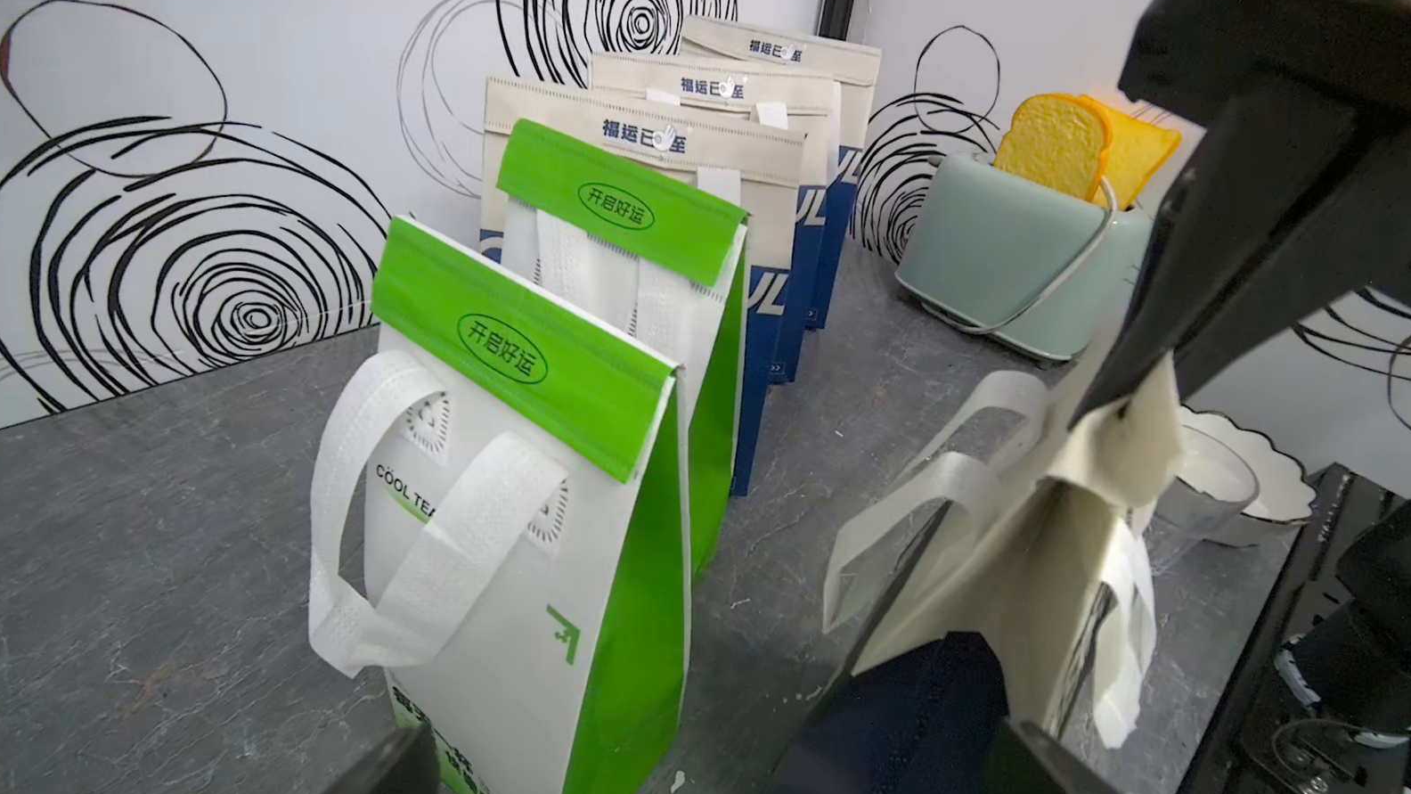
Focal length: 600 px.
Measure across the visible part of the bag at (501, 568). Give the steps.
Physical size ≈ 14.9 cm
Edge pixels: (311, 506), (687, 630)
Size in the image = √((687 − 311)² + (630 − 506)²) = 396 px
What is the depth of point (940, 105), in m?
0.80
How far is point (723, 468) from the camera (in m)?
0.37
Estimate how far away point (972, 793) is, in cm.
21.0
